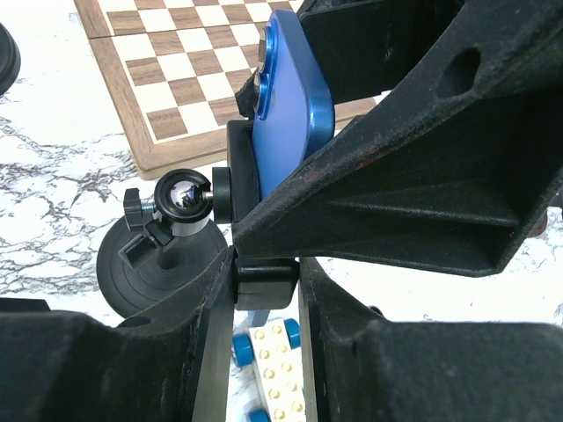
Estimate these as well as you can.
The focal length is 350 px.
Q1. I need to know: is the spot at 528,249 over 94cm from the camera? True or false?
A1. False.

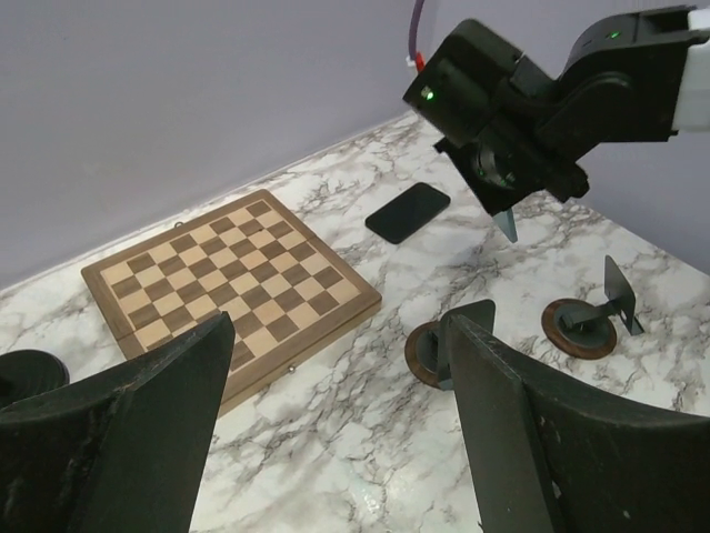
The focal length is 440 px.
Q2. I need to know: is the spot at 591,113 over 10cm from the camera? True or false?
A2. True.

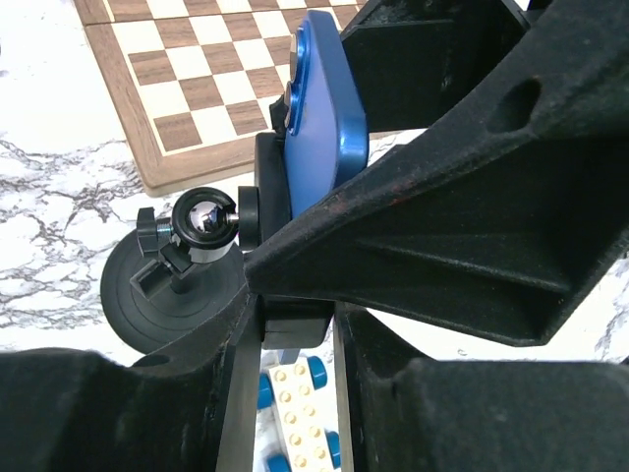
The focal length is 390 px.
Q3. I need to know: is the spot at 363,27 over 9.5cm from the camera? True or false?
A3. True.

